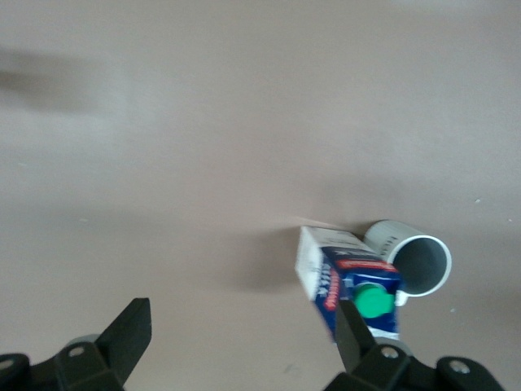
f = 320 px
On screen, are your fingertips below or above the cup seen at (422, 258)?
below
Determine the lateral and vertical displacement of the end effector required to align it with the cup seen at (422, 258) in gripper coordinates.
right by 23.7 cm; down by 4.8 cm
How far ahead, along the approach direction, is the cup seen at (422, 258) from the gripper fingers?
roughly 28.2 cm
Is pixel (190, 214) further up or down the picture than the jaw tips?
up
